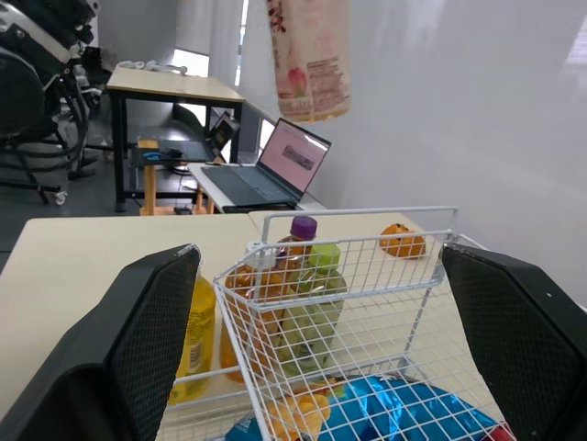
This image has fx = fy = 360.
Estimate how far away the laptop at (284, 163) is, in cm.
111.6
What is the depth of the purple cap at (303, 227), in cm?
39.0
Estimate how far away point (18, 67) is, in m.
0.26
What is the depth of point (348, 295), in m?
0.29
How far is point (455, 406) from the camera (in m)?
0.27
